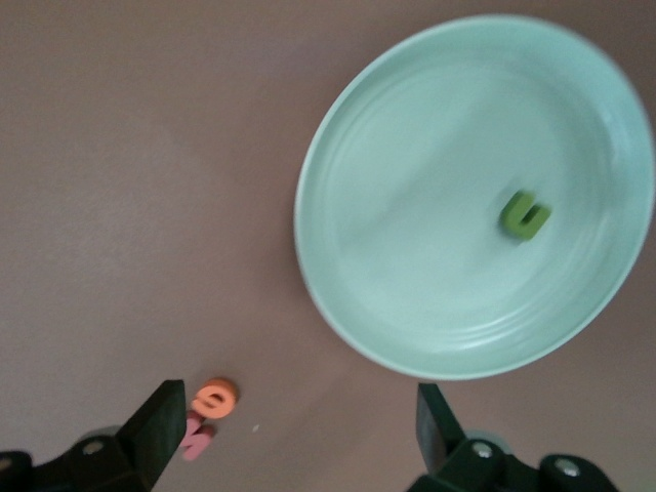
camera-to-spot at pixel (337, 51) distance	21 cm.
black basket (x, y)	Not found.
